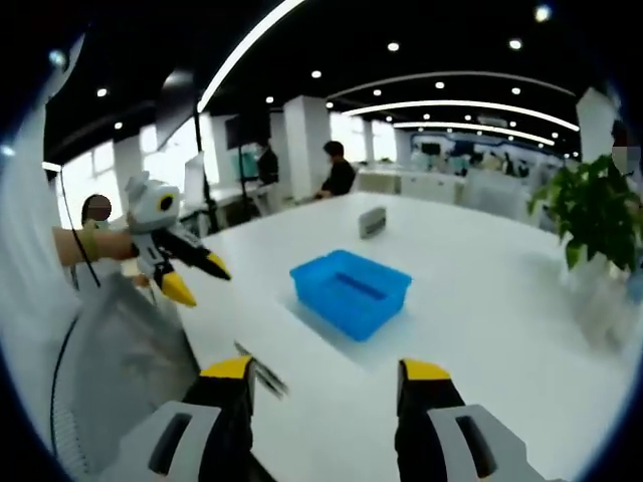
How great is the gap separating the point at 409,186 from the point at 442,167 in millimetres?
2877

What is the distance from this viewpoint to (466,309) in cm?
29.3

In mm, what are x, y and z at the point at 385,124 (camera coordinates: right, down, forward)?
(1712, -3723, 4968)

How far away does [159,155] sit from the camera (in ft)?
8.635

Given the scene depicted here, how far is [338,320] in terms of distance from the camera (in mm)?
293

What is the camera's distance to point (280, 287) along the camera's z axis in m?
0.411

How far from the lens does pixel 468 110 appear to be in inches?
134.43

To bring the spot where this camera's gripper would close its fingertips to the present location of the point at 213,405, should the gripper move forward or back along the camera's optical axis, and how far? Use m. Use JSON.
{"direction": "back", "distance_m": 0.069}

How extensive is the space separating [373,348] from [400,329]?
5.4 centimetres

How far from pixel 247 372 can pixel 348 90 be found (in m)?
4.728

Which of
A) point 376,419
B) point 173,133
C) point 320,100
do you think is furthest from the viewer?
point 320,100

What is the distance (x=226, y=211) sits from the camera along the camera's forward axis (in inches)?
102.65

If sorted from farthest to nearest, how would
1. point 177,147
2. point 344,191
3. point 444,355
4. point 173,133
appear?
point 177,147 > point 344,191 > point 173,133 > point 444,355

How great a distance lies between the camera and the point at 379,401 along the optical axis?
0.186m

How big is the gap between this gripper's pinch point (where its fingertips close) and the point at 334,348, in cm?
15.3

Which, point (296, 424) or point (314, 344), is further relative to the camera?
point (314, 344)

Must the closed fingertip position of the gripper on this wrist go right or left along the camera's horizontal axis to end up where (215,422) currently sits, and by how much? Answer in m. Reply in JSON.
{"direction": "left", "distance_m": 0.040}

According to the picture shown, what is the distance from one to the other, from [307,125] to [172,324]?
13.211 ft

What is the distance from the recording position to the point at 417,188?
2479mm

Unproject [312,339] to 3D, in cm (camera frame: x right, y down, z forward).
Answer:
(-1.7, 11.9, 28.4)

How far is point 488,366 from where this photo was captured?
18.7cm

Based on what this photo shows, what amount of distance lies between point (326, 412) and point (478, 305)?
30.3 centimetres

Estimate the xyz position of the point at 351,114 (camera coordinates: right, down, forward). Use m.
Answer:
(0.710, -3.775, 4.739)

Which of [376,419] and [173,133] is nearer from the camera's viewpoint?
[376,419]

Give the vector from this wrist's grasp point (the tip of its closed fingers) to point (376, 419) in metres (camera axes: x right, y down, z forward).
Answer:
(0.049, 0.107, 0.041)

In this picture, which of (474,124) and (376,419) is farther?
(474,124)

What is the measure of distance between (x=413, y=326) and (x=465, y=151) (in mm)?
5592
